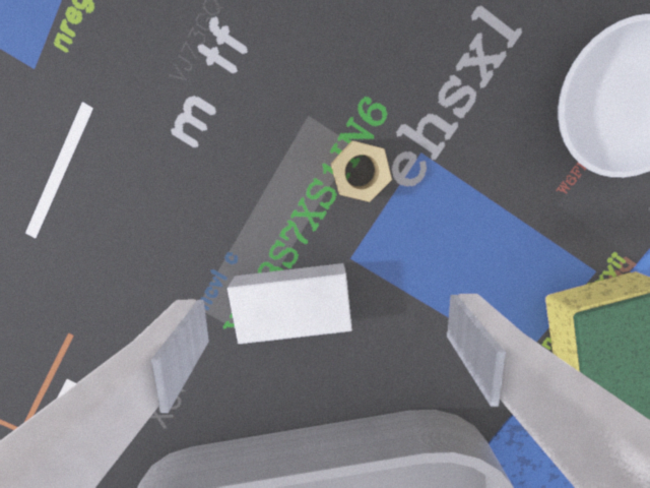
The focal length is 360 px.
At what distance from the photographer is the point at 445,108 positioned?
22.5 cm

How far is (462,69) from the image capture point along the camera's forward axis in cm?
21.9

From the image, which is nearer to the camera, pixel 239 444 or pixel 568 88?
pixel 568 88

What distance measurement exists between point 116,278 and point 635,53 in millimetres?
355

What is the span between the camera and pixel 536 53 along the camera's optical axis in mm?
218

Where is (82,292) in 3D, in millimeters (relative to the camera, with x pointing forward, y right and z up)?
(250, -167, -33)

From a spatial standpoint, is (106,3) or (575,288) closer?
(106,3)

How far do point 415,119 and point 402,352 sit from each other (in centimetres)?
16.3

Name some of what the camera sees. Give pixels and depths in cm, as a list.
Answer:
- block (289,303): 23.1 cm
- sponge (606,334): 22.6 cm
- bowl (610,101): 22.2 cm
- nut (378,176): 21.8 cm

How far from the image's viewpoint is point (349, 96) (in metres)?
0.221

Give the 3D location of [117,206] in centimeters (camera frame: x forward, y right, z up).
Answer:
(23.6, -13.5, 2.4)

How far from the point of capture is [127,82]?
217 millimetres

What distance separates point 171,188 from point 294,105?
9.5 centimetres

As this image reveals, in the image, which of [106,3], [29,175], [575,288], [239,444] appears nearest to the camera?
[106,3]

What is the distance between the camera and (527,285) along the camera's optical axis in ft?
0.840

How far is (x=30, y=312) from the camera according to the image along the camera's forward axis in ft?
0.830

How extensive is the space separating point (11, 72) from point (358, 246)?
0.767 ft

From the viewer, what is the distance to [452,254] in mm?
249
